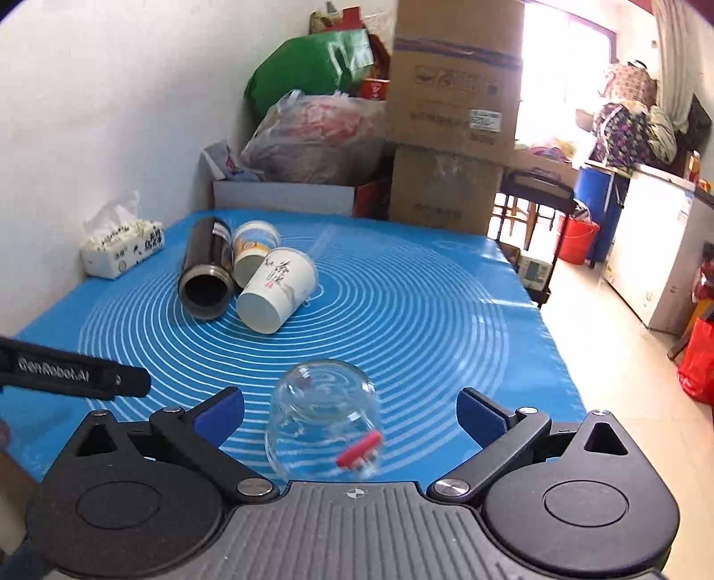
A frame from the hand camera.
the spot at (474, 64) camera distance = 46 cm
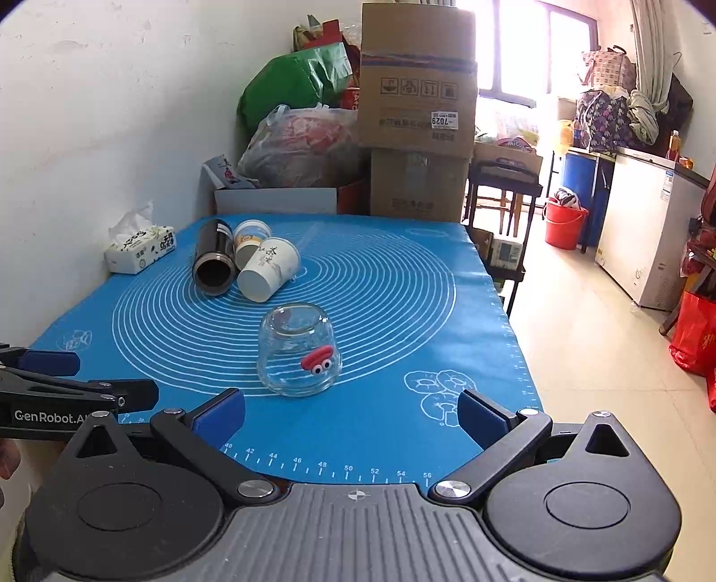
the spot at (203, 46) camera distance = 61 cm
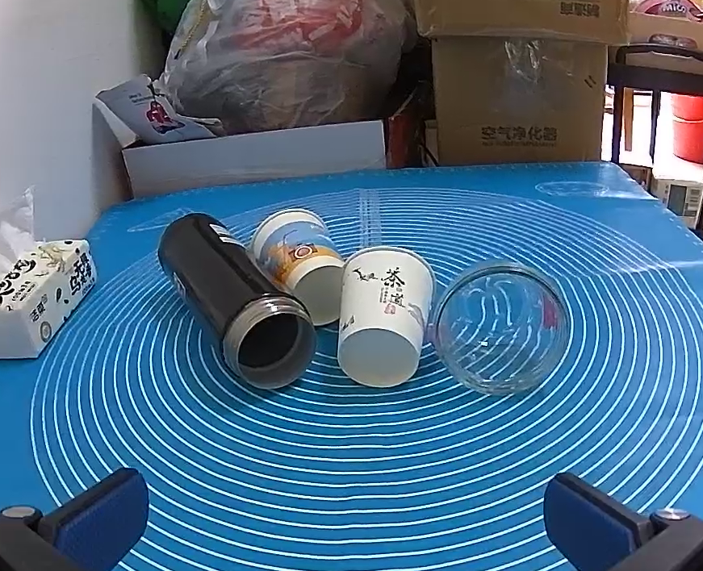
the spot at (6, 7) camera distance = 52 cm
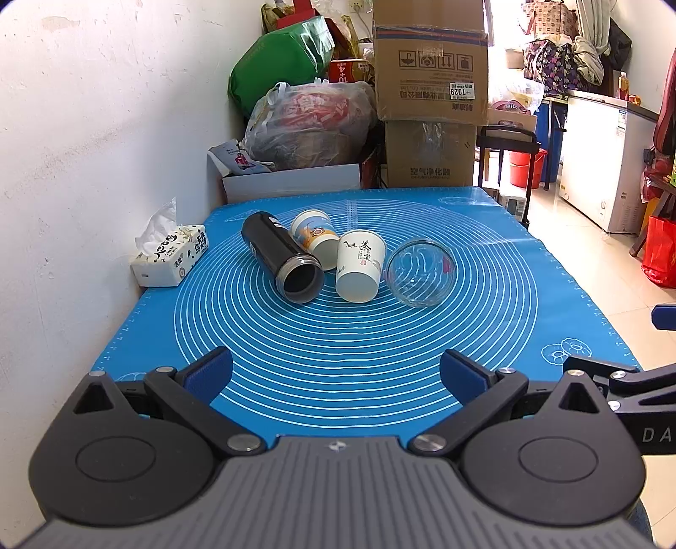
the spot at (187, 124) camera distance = 61 cm
